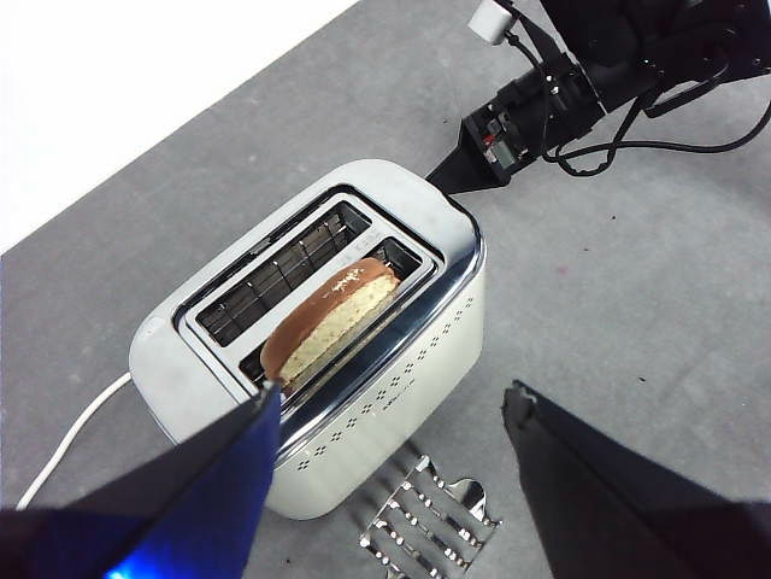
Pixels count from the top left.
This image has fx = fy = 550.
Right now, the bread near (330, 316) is 0.19 meters from the gripper tips.
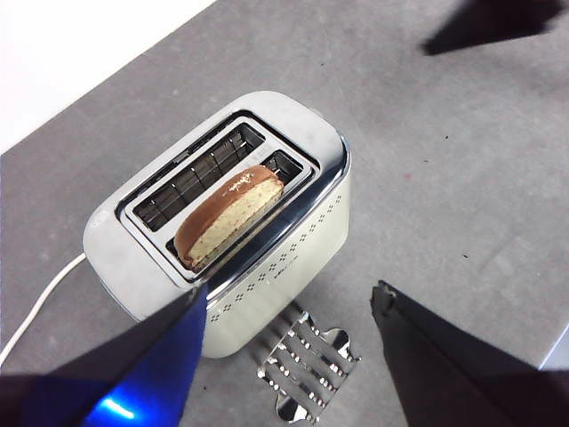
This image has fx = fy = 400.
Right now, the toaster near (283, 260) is 0.24 meters from the gripper tips.
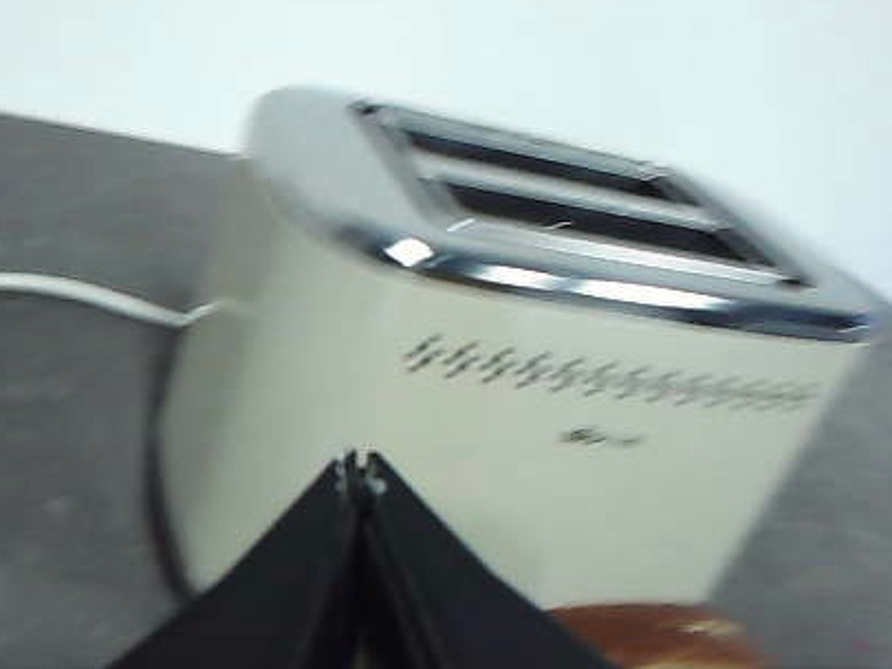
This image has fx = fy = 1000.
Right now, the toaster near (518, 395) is 0.20 meters from the gripper tips.
